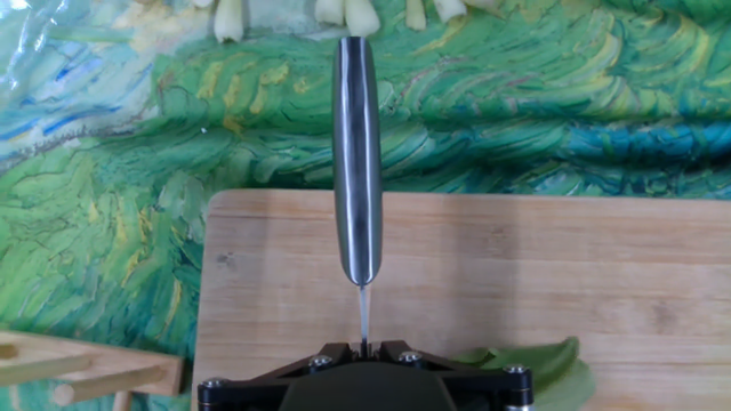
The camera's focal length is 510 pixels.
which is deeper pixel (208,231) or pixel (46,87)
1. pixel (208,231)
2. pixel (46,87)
2.
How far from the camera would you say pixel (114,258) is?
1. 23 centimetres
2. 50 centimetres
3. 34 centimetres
3.
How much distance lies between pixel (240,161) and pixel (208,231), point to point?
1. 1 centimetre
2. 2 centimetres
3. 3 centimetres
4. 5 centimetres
4.
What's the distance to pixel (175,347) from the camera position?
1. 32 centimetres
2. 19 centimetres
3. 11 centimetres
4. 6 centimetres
1.
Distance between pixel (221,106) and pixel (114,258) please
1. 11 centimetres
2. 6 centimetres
1.
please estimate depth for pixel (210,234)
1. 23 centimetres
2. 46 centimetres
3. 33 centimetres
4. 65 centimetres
3.
